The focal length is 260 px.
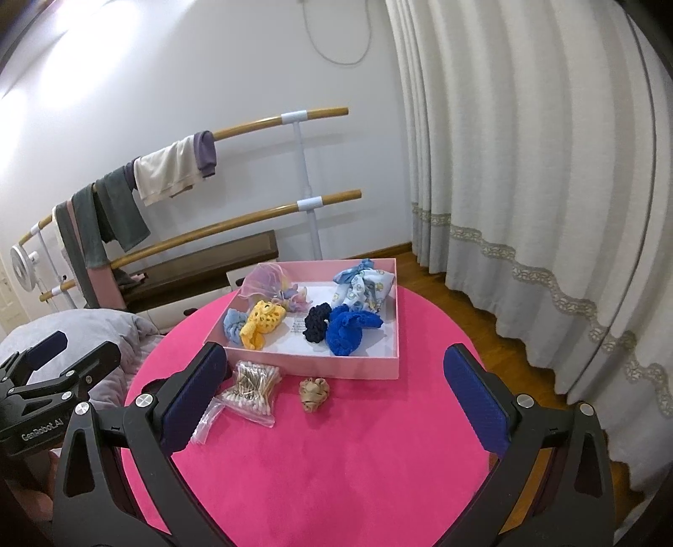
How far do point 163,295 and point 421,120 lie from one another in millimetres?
1691

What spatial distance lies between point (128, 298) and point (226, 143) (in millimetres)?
1043

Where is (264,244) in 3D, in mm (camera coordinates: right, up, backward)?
(-381, 143, -1396)

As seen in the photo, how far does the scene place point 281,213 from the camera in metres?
1.235

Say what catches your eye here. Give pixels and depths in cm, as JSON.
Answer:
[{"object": "round pink table", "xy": [337, 455], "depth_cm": 22.5}, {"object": "pink box", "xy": [320, 365], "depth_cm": 30.2}, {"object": "tan scrunchie", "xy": [313, 390], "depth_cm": 27.0}]

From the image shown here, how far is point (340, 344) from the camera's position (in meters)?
0.322

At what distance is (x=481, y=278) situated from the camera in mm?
1134

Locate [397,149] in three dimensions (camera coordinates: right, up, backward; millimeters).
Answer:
(408, 780, -1517)

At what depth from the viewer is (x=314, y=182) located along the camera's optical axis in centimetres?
149.8

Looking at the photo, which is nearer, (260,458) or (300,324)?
(260,458)

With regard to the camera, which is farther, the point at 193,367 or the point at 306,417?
the point at 306,417

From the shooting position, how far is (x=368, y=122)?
137.3 cm

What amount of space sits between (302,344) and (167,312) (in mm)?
1270

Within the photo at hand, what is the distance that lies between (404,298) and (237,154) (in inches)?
50.38

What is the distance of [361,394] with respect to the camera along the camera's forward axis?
28.9 centimetres

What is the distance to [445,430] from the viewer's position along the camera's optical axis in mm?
226

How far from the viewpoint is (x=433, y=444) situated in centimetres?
21.5

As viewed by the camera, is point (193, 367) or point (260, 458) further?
point (260, 458)
